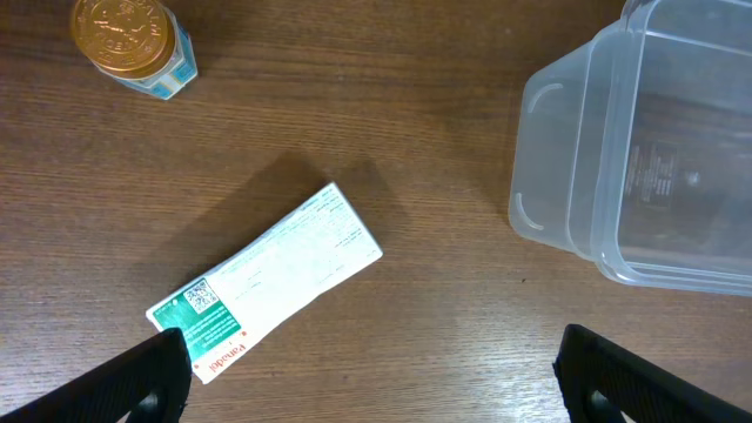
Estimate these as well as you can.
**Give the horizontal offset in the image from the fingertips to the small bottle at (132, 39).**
Looks like 10.6 cm left.

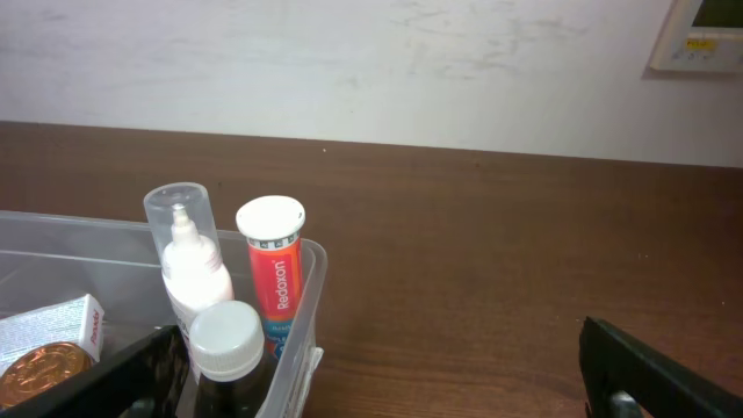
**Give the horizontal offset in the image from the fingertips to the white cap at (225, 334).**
Looks like 6.0 cm left.

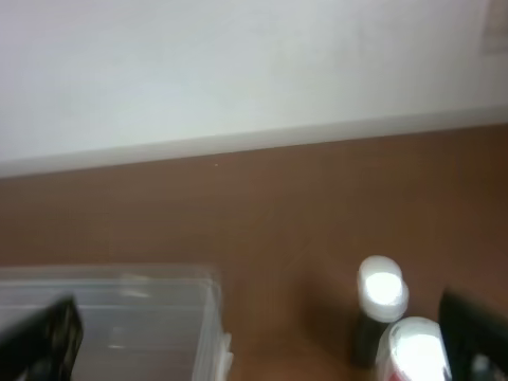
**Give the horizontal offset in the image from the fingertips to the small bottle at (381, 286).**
Looks like 9.3 cm right.

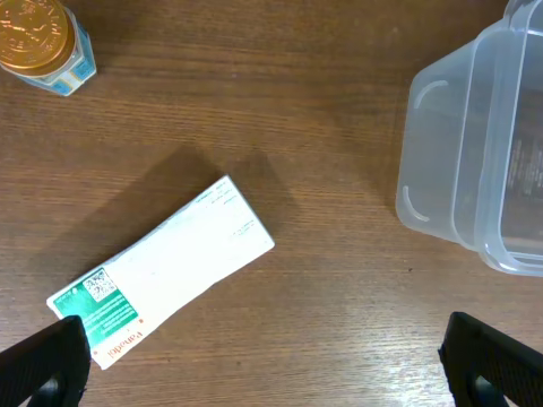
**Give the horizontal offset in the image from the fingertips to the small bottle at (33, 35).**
Looks like 10.6 cm left.

